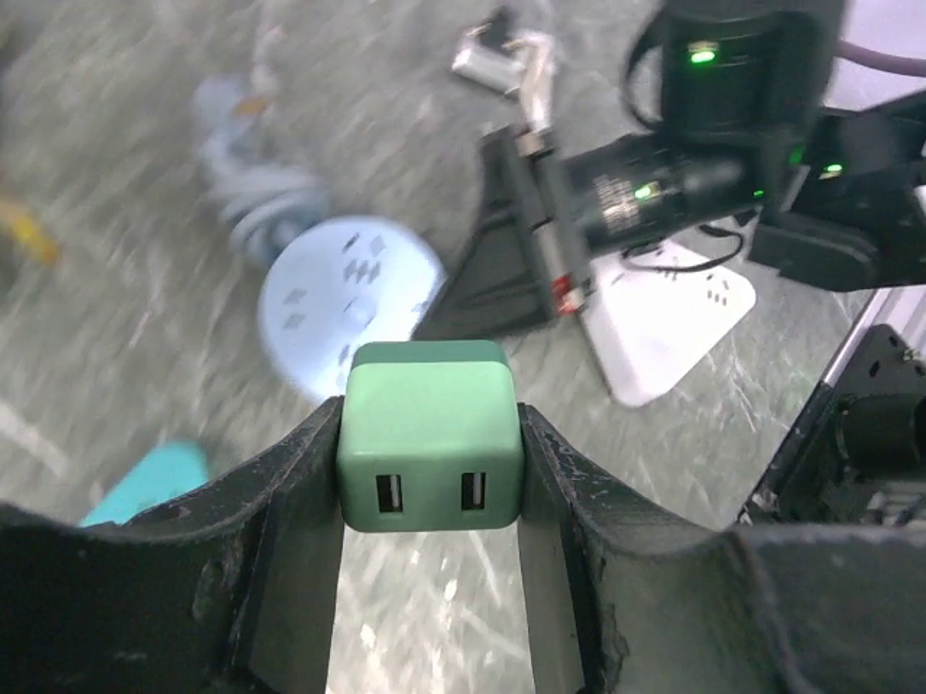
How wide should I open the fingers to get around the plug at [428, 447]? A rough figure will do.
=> ~4 centimeters
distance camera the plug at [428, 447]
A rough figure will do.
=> ~12 centimeters
